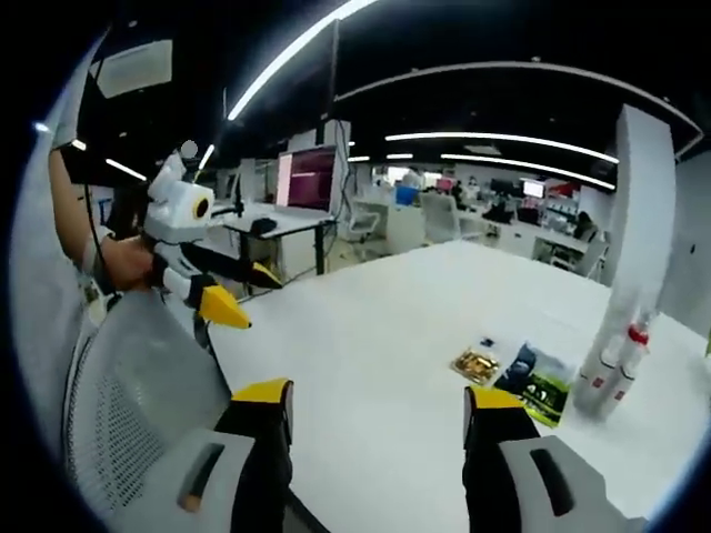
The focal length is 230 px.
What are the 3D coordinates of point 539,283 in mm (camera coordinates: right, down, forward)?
(560, 18, 639)

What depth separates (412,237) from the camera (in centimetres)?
268.0

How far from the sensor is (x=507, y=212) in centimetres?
224.3

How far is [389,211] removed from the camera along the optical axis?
9.612 feet

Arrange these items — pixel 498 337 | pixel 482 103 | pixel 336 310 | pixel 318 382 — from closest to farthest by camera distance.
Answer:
1. pixel 318 382
2. pixel 498 337
3. pixel 336 310
4. pixel 482 103

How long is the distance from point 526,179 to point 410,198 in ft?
10.375

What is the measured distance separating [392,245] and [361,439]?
9.397ft

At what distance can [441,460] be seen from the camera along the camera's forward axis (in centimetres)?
17.6

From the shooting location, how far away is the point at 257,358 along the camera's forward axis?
30.6cm

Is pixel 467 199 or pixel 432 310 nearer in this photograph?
pixel 432 310

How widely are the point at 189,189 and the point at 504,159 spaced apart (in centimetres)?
604.7

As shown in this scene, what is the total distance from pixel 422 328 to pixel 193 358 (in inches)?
15.43

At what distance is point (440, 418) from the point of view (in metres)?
0.229

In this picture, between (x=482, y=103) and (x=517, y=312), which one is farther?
(x=482, y=103)

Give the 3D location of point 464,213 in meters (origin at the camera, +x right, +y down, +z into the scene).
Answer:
(1.131, -0.781, 2.605)

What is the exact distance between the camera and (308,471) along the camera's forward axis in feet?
0.528

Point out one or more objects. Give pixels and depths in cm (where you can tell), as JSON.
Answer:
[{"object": "white mesh chair", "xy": [122, 411]}, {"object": "packet", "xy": [533, 389], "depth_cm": 24.4}, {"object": "bottles", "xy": [618, 366]}]

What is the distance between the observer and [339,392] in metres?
0.265
